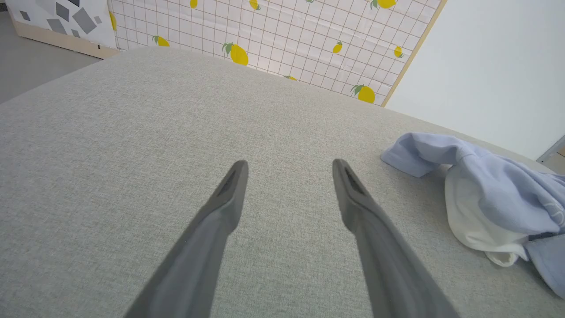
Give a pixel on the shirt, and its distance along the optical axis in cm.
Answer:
(494, 185), 18.8 cm

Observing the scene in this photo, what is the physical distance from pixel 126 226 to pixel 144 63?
0.303 metres

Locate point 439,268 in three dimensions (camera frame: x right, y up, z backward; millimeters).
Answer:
(148, -110, -194)

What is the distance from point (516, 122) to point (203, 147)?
1.653 metres

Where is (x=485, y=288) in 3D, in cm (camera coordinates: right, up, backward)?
(19.4, -13.1, -19.1)

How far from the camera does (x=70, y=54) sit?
0.982m

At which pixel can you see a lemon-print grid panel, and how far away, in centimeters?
(287, 39), 85.8 centimeters

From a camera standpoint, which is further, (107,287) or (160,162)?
(160,162)

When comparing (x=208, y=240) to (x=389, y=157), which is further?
(x=389, y=157)

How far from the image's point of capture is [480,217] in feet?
0.663

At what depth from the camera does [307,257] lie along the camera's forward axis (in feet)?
0.574

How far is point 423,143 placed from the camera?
0.244 meters

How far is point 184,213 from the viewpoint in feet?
0.579

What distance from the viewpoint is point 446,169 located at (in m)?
0.309

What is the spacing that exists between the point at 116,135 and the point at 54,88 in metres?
0.145

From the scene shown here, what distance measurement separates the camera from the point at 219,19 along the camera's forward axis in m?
0.839

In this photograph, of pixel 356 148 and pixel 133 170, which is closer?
pixel 133 170

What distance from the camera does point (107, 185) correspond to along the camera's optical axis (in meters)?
0.178

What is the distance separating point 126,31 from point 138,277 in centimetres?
112.8
